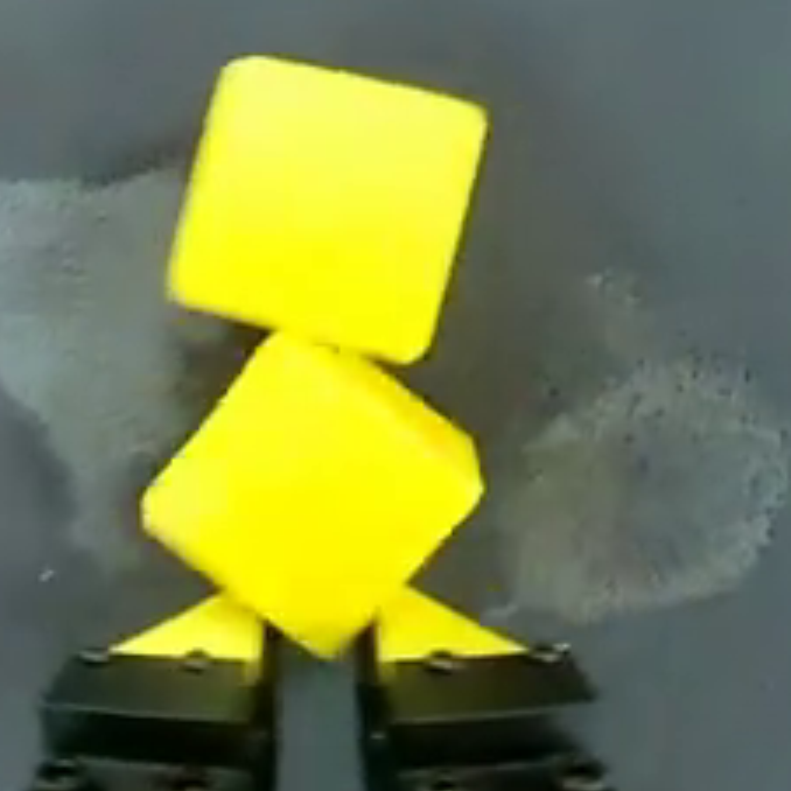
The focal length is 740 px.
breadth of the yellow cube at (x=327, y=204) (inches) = 1.2
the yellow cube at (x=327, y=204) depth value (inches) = 3.3
